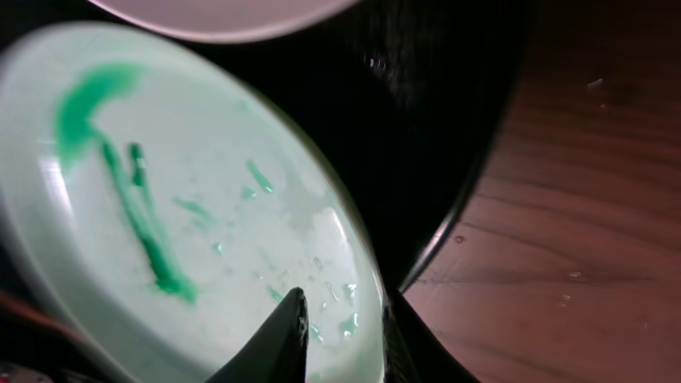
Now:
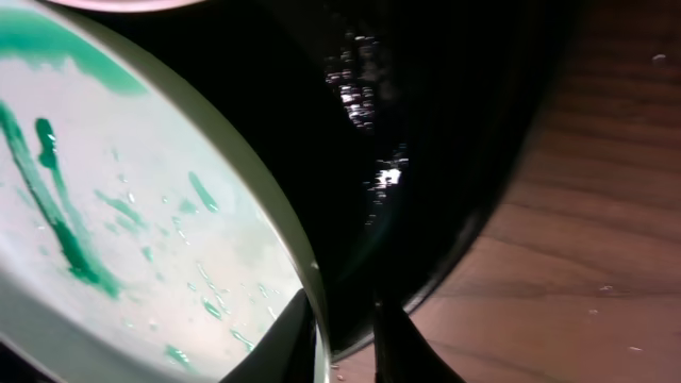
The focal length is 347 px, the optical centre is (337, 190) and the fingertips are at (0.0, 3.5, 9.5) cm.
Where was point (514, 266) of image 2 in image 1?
[498, 254]
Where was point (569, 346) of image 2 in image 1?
[549, 330]
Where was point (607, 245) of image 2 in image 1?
[571, 235]
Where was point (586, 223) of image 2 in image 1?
[553, 216]
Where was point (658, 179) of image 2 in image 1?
[604, 178]
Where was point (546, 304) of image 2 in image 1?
[526, 290]
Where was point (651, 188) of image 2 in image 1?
[600, 185]
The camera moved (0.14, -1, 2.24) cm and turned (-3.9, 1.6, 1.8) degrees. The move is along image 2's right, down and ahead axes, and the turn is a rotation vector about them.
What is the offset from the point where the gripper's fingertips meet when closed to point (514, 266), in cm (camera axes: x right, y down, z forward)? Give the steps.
Same point in image 1: (498, 254)
Lens distortion: small
Corrected for the turn = (498, 254) rotated by (3.9, -1.6, -1.8) degrees = (486, 224)
Parallax in y = 224 − 266 = -42 px
Pixels from centre = 224 − 190 = 34 px
Depth = (focal length × move down − pixels from centre × move ahead) / parallax = (347 × (-1) − 34 × 2.24) / (-42) = (-347 − 76.16) / (-42) = -423.16 / (-42) = 10.1 cm
Right of the camera = (x − centre x) × depth / focal length = (514 − 337) × 10.1 / 347 = 5.2 cm
Down from the camera = (y − centre y) × depth / focal length = (266 − 190) × 10.1 / 347 = 2.2 cm
Offset = (right, down, depth) − fingertips = (5.2, 2.2, 10.1) − (0.0, 3.5, 9.5) = (5.2, -1.3, 0.6) cm
Between the fingers? no
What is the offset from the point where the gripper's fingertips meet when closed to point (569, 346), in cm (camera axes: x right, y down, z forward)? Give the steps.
Same point in image 1: (549, 330)
Lens distortion: small
Corrected for the turn = (549, 330) rotated by (3.9, -1.6, -1.8) degrees = (535, 295)
Parallax in y = 295 − 346 = -51 px
Pixels from centre = 295 − 190 = 105 px
Depth = (focal length × move down − pixels from centre × move ahead) / parallax = (347 × (-1) − 105 × 2.24) / (-51) = (-347 − 235.2) / (-51) = -582.2 / (-51) = 11.4 cm
Right of the camera ≈ 7.8 cm
Down from the camera ≈ 5.2 cm
Offset = (right, down, depth) − fingertips = (7.8, 5.2, 11.4) − (0.0, 3.5, 9.5) = (7.8, 1.7, 1.9) cm
Between the fingers? no
